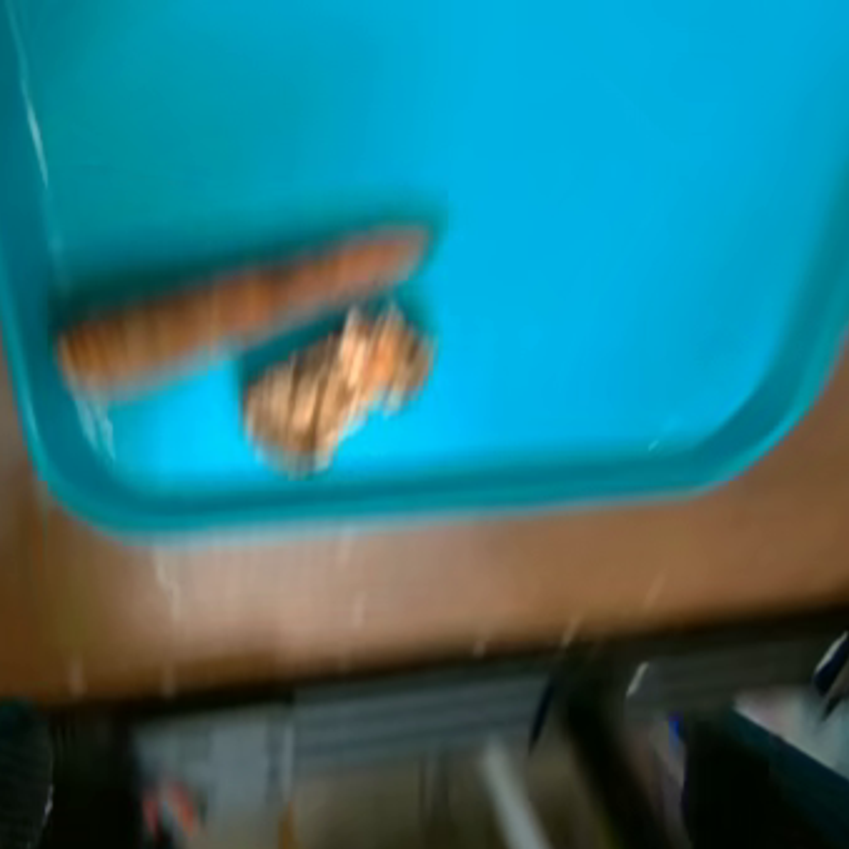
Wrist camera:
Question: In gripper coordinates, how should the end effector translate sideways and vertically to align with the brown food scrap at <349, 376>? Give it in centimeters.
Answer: 0.7 to the left, 2.6 down

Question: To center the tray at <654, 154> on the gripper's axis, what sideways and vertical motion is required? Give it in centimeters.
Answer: 9.5 to the right, 4.3 up

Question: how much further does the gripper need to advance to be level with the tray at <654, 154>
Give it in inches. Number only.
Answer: 8.5

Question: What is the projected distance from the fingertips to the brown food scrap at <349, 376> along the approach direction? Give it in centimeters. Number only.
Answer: 18.7

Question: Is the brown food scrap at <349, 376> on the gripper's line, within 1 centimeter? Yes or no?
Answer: No

